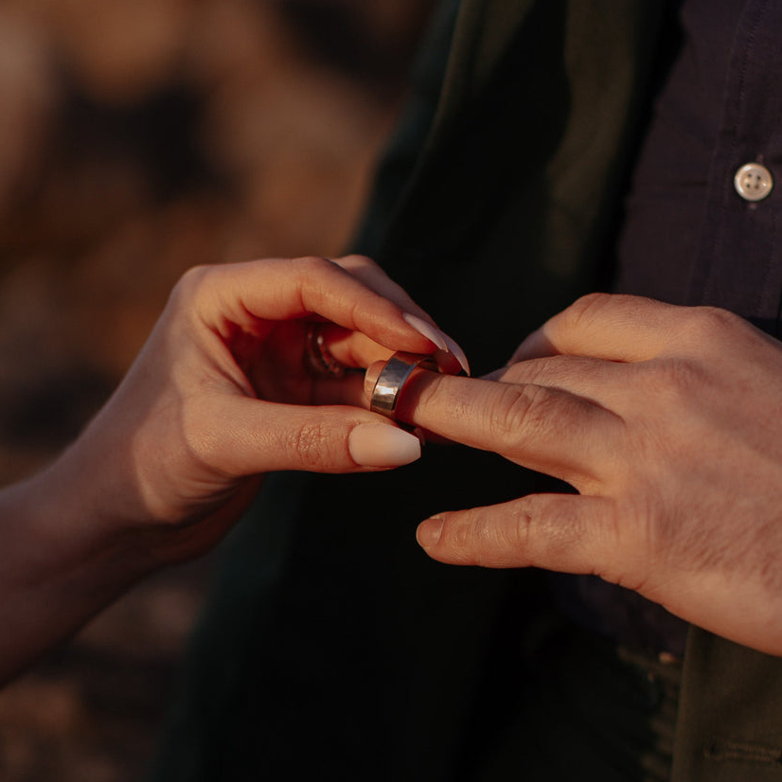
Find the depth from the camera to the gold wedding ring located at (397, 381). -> 0.375 metres
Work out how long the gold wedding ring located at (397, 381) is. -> 0.021 metres
